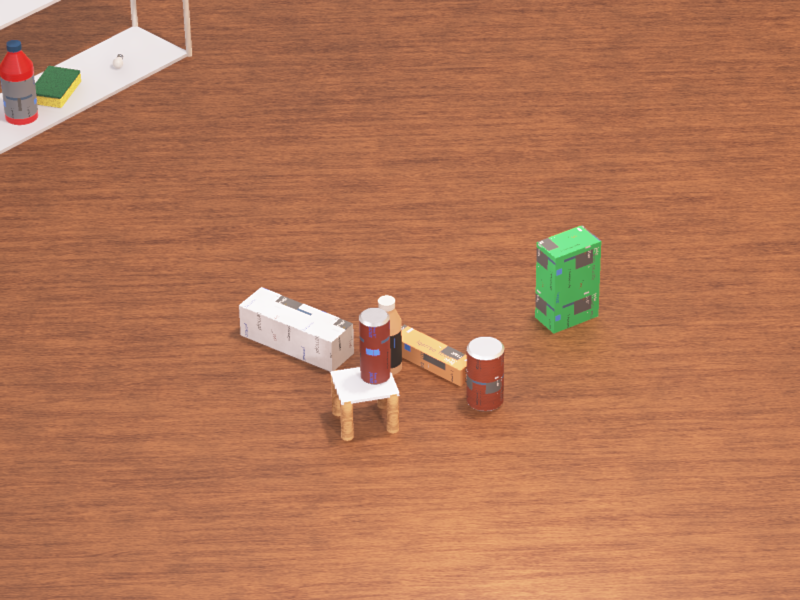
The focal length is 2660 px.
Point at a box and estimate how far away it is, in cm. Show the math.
Location: (567, 279)
Edges: (566, 328), (569, 230)
Span in pixels = √((569 - 566)² + (328 - 230)²) = 98 px
Actual span ≈ 18.6 cm
Distance from the camera = focal length · actual span / span in pixels = 2660 · 18.6 / 98 = 504.9 cm
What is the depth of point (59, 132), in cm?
548.0
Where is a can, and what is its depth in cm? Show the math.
Location: (374, 346)
Edges: (374, 308), (375, 384)
Span in pixels = √((375 - 374)² + (384 - 308)²) = 76 px
Actual span ≈ 13.9 cm
Distance from the camera = focal length · actual span / span in pixels = 2660 · 13.9 / 76 = 486.5 cm
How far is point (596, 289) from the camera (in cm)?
489.8
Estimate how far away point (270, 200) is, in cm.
526.6
